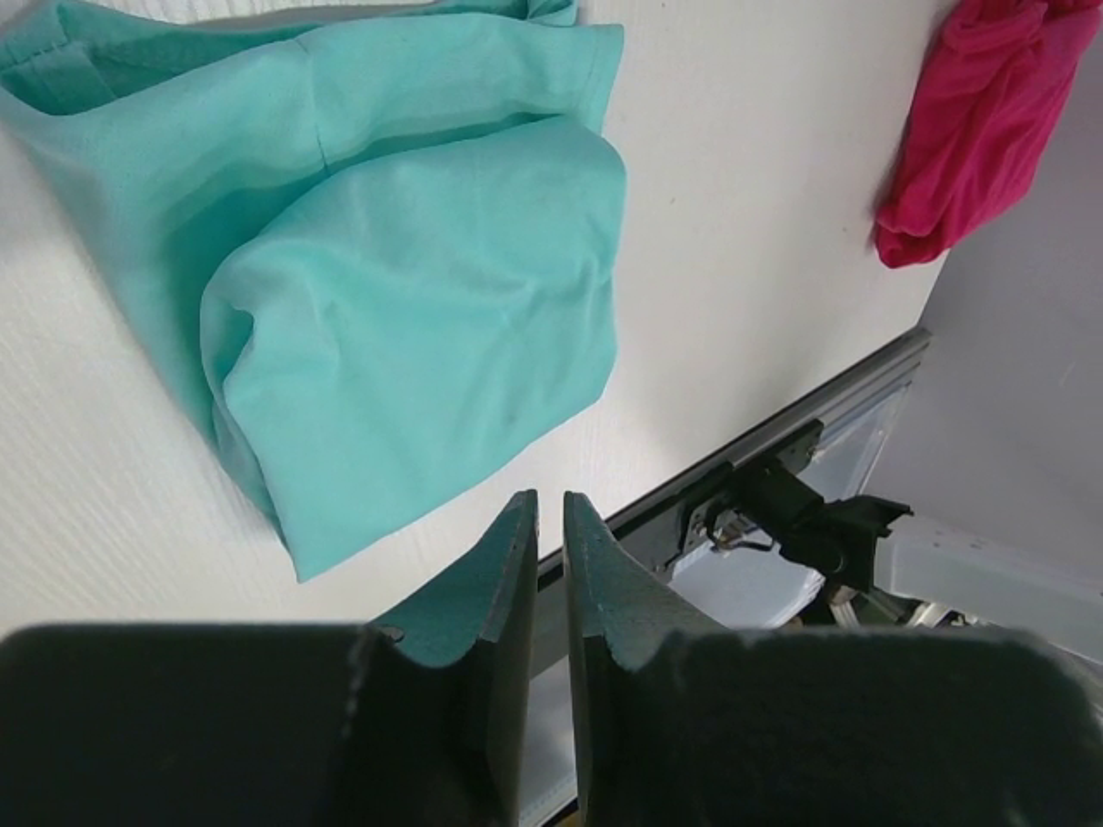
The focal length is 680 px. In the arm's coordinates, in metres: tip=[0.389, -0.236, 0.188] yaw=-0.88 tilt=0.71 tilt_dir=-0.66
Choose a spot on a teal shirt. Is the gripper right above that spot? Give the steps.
Teal shirt: pixel (350, 223)
Spot straight below the gripper: (309, 281)
Gap right in the image: about 0.020 m
Gap up in the image: about 0.012 m
Image right, in the arm's axes = (cos(yaw), sin(yaw)) = (cos(-0.88), sin(-0.88)) = (0.637, -0.771)
Image up, in the arm's axes = (-sin(yaw), cos(yaw)) = (0.771, 0.637)
Move = gap right * image right + gap up * image up = 0.020 * (0.637, -0.771) + 0.012 * (0.771, 0.637) = (0.022, -0.008) m
Goal = tip + move = (0.389, -0.236) + (0.022, -0.008) = (0.411, -0.244) m
Length of the move = sqrt(0.022^2 + (-0.008)^2) = 0.023 m
Lined up (within 0.02 m)? 0.023 >= 0.02, so no
